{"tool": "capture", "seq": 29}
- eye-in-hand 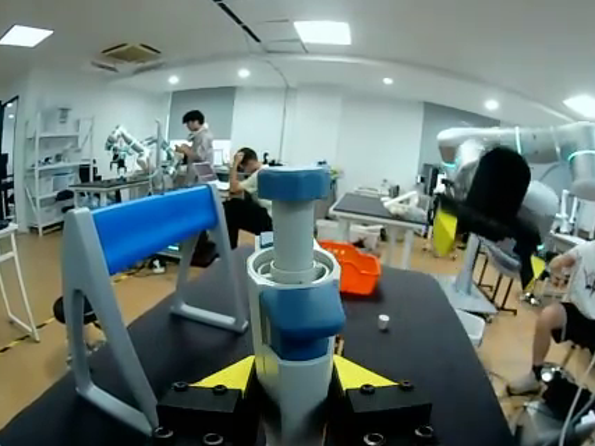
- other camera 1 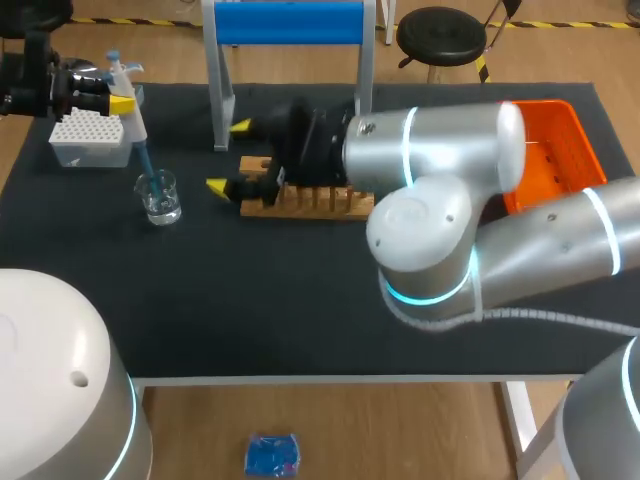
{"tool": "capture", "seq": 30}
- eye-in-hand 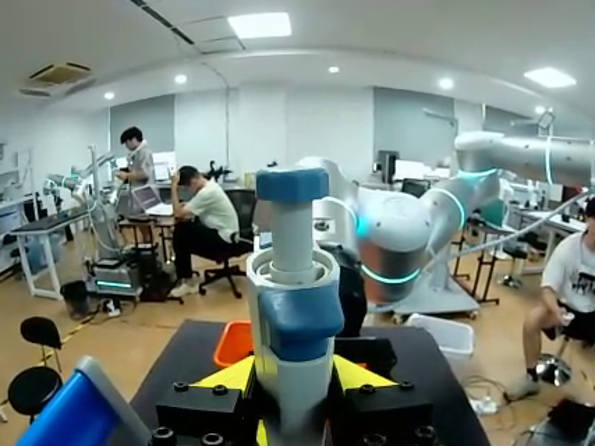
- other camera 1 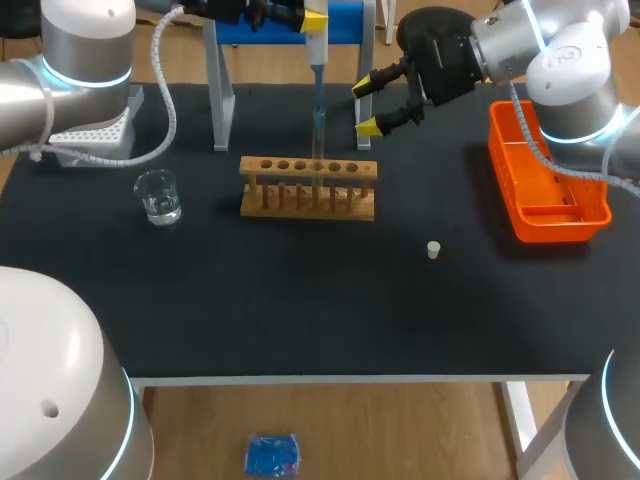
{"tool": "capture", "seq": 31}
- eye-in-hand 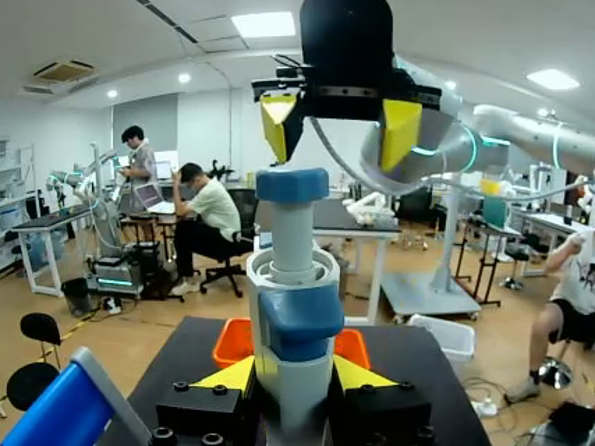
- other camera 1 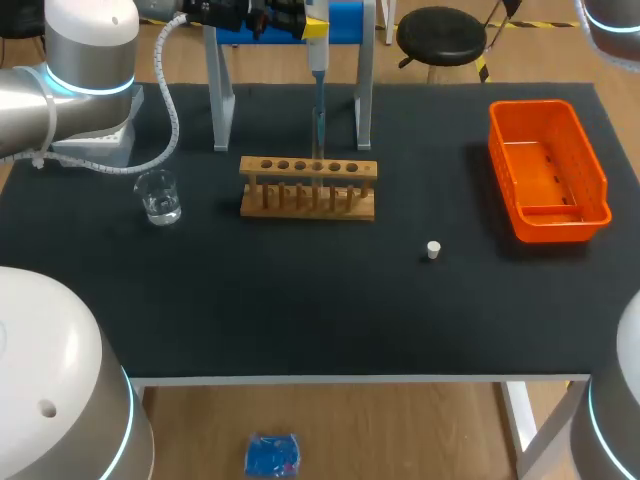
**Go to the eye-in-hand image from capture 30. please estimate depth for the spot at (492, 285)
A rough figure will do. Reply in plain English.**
270 cm from the camera.

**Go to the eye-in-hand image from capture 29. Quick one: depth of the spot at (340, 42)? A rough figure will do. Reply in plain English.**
Close to 306 cm.

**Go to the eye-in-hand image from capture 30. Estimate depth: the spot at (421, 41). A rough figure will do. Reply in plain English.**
274 cm or so.

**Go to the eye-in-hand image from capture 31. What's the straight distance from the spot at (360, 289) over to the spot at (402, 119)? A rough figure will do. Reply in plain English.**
Estimated: 269 cm.

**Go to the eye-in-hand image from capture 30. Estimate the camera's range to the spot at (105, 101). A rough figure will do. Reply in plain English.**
The camera is 440 cm from the spot at (105, 101).

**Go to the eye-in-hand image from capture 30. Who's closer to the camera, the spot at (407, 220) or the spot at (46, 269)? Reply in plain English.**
The spot at (407, 220) is the nearer one.

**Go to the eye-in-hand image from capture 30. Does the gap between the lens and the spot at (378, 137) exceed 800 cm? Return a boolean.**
False

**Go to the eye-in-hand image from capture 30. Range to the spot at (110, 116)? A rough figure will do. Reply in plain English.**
Depth: 513 cm.

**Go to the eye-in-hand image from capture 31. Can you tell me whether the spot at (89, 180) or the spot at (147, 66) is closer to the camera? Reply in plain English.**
The spot at (89, 180) is the nearer one.

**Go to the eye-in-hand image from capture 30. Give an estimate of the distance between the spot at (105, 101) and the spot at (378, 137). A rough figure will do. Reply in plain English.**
Around 520 cm, point to point.

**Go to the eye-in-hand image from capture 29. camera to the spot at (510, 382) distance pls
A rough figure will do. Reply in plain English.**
The depth is 129 cm.

